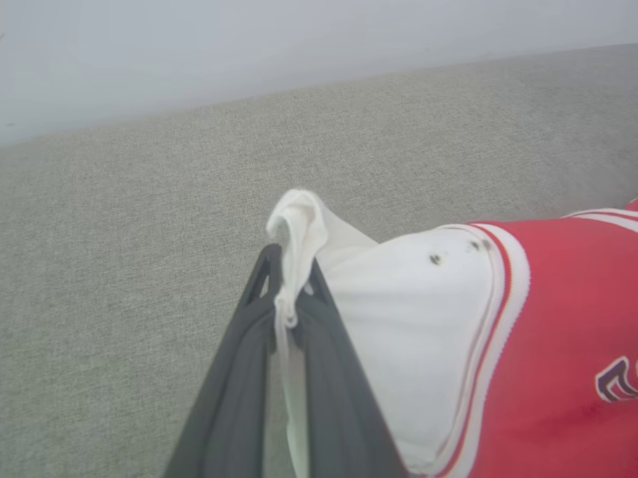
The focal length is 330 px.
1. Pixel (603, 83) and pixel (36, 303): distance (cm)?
Roughly 55.7 cm.
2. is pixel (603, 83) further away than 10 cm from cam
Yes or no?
yes
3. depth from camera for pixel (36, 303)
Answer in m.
Its depth is about 0.192 m.
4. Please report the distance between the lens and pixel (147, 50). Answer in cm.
Somewhere near 38.6 cm.
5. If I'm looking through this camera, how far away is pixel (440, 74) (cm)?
Depth: 35.2 cm.
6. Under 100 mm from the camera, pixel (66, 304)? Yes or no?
no
